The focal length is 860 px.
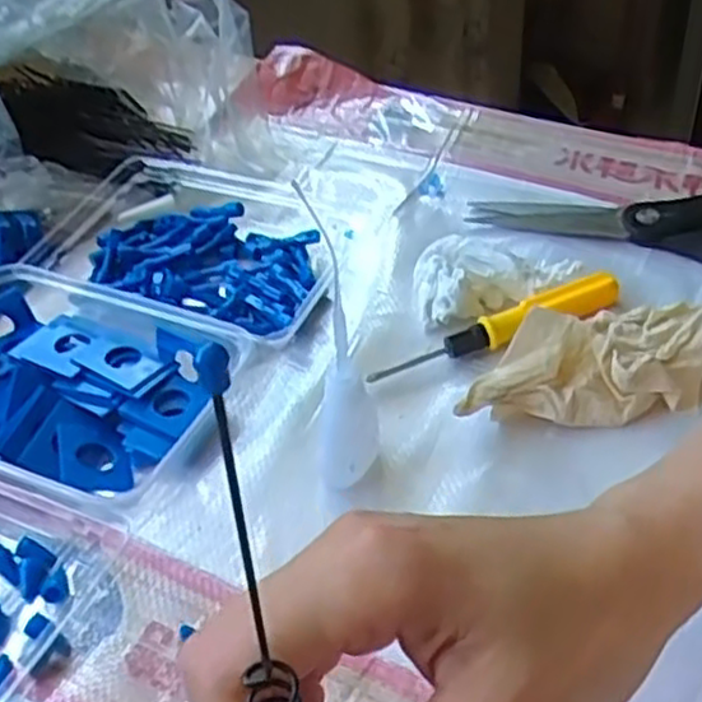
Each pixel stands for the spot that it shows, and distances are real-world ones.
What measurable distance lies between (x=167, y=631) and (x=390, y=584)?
188 millimetres

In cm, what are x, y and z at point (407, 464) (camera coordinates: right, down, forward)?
(2.7, 5.4, 40.9)

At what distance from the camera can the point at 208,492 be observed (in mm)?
409

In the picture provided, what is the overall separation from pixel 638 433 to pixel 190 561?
0.700 feet

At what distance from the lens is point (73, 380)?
43.8cm

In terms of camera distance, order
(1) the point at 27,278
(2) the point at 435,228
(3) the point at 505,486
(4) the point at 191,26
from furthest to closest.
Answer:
(4) the point at 191,26 > (2) the point at 435,228 > (1) the point at 27,278 > (3) the point at 505,486

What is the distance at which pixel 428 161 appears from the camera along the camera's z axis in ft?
1.933

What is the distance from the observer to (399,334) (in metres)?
0.464

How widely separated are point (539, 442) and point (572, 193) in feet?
0.683

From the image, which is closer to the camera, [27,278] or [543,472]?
[543,472]

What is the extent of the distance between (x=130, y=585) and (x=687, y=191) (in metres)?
0.408

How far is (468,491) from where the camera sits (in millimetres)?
395

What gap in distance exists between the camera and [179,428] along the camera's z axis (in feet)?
1.381

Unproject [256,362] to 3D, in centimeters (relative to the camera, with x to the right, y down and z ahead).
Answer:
(-5.0, 0.6, 46.2)

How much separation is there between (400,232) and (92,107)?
25.6cm

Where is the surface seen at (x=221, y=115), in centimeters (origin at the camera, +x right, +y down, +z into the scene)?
(-8.9, -16.2, 59.5)

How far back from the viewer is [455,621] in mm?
209

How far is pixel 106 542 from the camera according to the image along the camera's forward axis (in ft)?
1.272

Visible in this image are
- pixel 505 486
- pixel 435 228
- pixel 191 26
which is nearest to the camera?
pixel 505 486

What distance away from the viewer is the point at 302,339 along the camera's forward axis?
476mm

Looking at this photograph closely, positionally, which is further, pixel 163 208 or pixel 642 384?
pixel 163 208

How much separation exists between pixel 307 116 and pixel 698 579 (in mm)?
489

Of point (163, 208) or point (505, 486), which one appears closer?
point (505, 486)
